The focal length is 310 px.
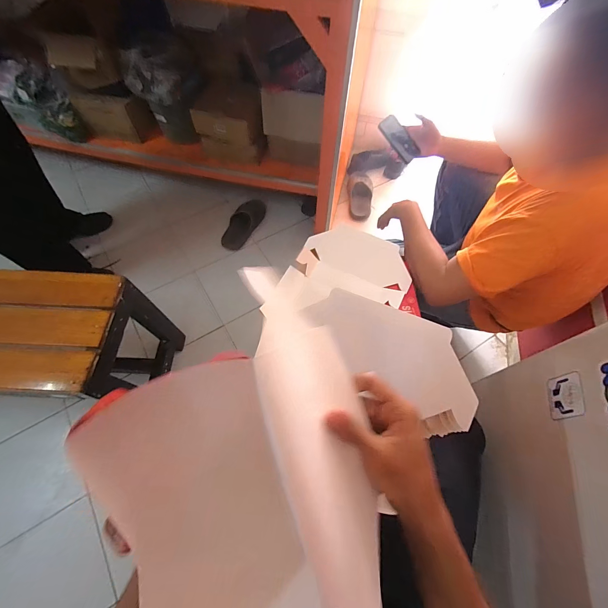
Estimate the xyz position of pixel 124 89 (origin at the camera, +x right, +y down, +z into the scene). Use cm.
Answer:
(-65.4, -77.9, 111.6)

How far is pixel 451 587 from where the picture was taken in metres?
0.278

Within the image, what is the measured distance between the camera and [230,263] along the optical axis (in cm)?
130.5

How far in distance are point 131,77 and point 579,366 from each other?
4.821 feet

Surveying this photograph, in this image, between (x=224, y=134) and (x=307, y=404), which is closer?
(x=307, y=404)

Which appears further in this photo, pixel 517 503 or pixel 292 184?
pixel 292 184

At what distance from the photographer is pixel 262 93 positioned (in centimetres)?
104.1

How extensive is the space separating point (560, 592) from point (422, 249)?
2.077 ft

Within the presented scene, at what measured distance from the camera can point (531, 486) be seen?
0.525 m

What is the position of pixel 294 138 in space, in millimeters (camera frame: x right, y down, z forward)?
(-36, -618, 1146)

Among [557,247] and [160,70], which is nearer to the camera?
[557,247]

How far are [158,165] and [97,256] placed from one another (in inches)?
18.76

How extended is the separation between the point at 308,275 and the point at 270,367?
1.831 ft

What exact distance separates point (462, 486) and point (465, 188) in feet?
2.890

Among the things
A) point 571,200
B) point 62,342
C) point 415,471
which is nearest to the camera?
point 415,471

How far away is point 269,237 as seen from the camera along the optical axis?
133.4 centimetres

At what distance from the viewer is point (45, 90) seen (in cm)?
111.8

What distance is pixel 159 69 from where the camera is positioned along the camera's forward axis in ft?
3.333

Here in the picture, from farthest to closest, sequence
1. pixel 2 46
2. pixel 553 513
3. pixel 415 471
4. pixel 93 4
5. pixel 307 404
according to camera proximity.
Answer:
pixel 2 46 > pixel 93 4 > pixel 553 513 > pixel 415 471 > pixel 307 404

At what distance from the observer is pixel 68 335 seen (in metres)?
0.773

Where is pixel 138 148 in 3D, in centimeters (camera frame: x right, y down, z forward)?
(-68.4, -64.5, 127.1)

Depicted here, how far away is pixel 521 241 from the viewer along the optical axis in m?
0.587

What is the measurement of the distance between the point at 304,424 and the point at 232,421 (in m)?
0.063
